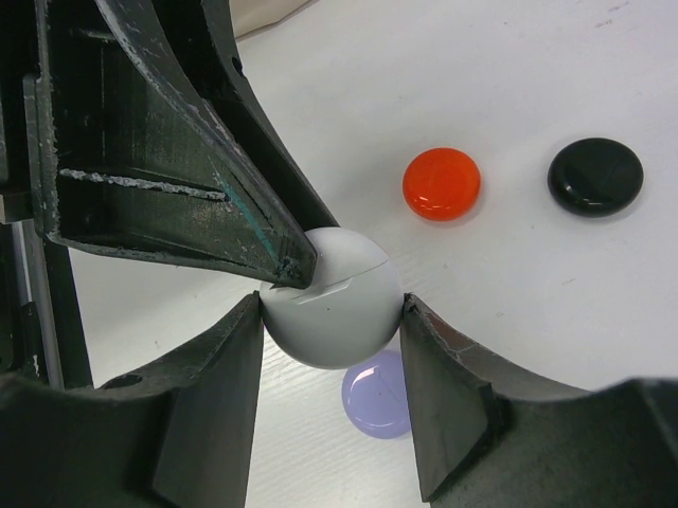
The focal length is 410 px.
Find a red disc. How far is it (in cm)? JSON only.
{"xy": [441, 180], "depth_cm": 25.8}
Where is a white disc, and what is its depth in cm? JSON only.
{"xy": [335, 323], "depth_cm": 13.2}
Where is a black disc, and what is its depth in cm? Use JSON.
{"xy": [596, 171], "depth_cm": 23.6}
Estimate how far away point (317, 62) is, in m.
0.335
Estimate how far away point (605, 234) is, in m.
0.242
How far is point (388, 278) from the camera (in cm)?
13.3
